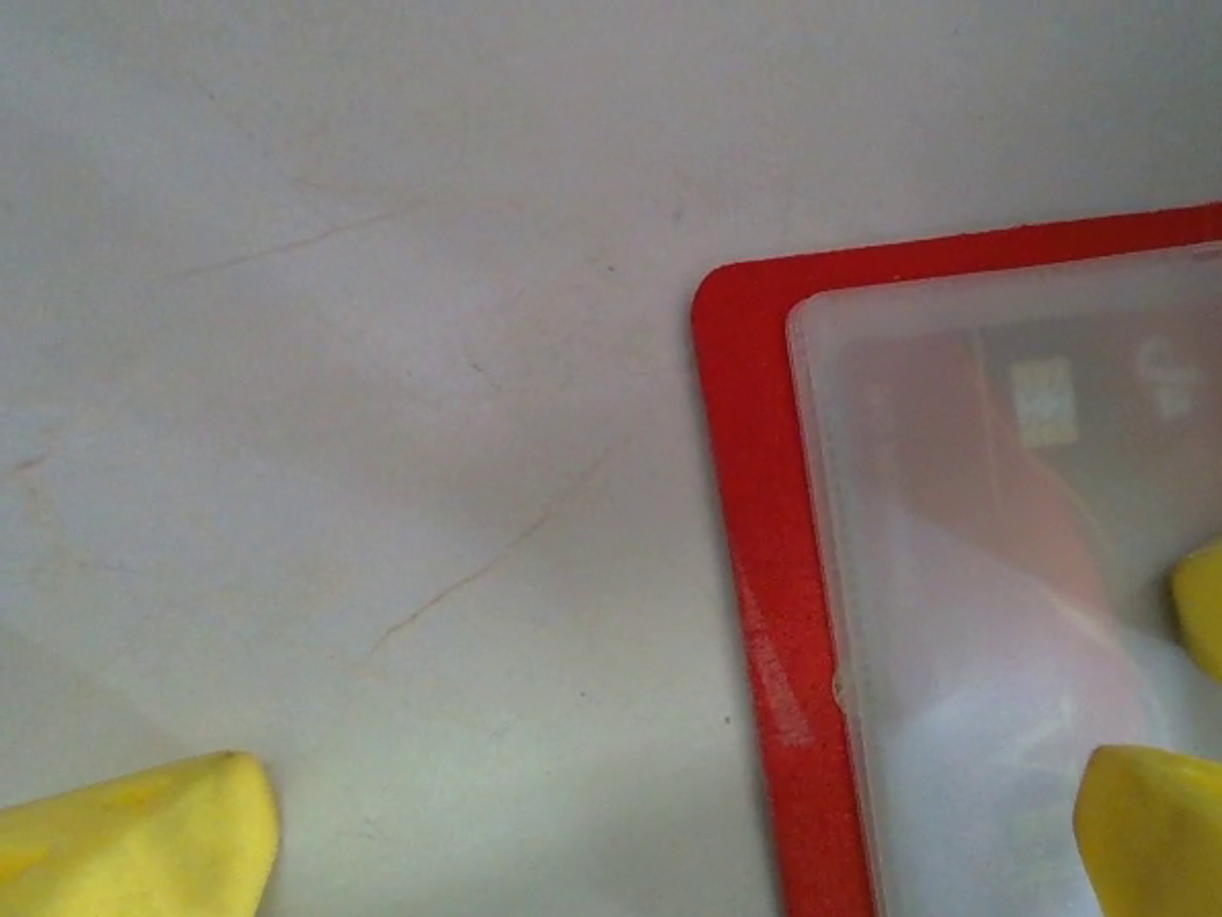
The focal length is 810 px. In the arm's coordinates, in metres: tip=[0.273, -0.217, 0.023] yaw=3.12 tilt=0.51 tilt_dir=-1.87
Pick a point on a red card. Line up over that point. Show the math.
Red card: at (964, 470)
Going straight down, the gripper lands at: (661, 772)
Offset right in the image ≈ 0.040 m
Offset up in the image ≈ 0.038 m
Image right, in the arm's axes = (cos(yaw), sin(yaw)) = (cos(3.12), sin(3.12)) = (-1.000, 0.022)
Image up, in the arm's axes = (-sin(yaw), cos(yaw)) = (-0.022, -1.000)
Move = offset right × image right + offset up × image up = 0.040 × (-1.000, 0.022) + 0.038 × (-0.022, -1.000) = (-0.041, -0.037) m
Goal = tip + move = (0.273, -0.217) + (-0.041, -0.037) = (0.232, -0.254) m
Distance to move = √((-0.041)² + (-0.037)²) = 0.055 m
Lined up already (within 0.02 m)? 0.055 ≥ 0.02, so no
